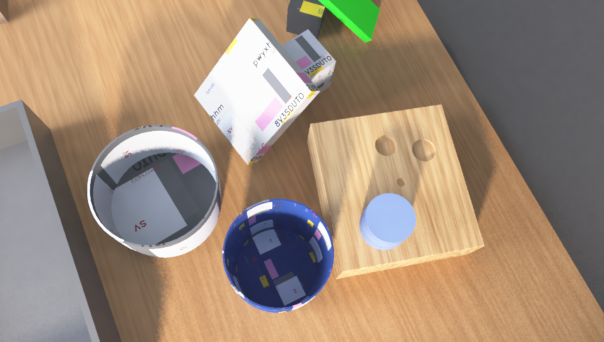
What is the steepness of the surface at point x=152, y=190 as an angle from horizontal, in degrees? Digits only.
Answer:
0
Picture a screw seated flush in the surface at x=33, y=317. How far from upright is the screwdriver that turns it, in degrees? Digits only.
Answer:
0
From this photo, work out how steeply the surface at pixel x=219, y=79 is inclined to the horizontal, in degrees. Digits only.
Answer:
45
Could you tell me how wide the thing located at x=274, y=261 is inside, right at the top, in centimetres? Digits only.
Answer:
8
